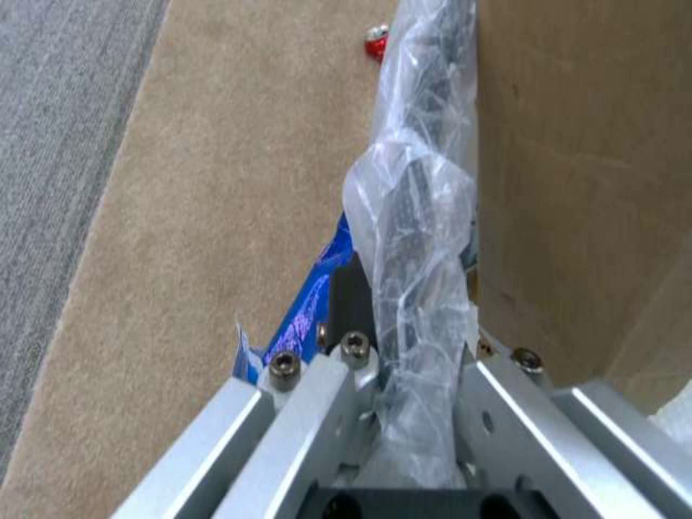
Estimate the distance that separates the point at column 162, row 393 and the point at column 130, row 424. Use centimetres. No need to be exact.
4 centimetres

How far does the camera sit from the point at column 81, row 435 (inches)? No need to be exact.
15 inches

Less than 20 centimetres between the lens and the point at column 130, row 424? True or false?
false

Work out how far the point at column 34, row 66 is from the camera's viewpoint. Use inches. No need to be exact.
21 inches

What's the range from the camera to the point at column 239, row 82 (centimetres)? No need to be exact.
57 centimetres

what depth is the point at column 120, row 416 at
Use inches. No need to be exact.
15 inches

